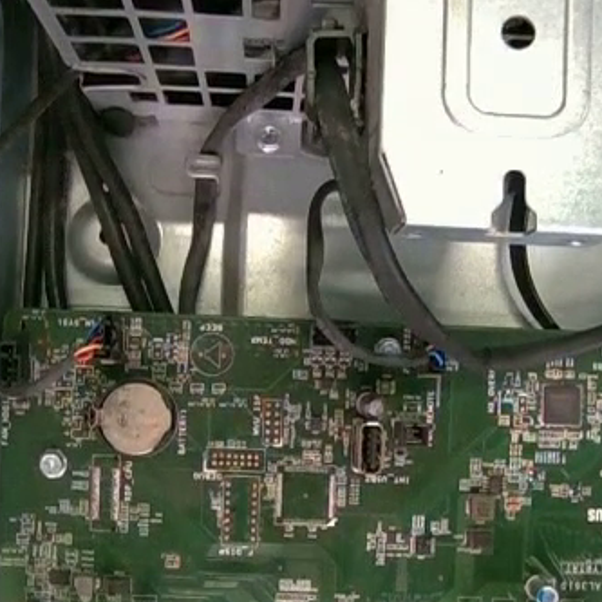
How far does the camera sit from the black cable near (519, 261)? 212 mm
